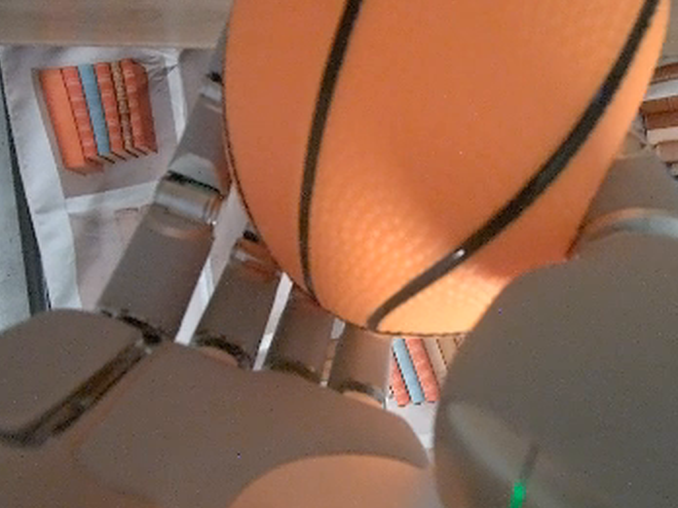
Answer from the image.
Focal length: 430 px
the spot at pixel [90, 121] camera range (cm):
53.8
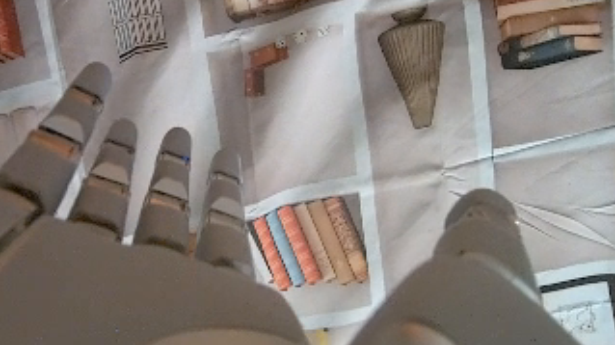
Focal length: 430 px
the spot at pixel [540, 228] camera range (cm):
61.1
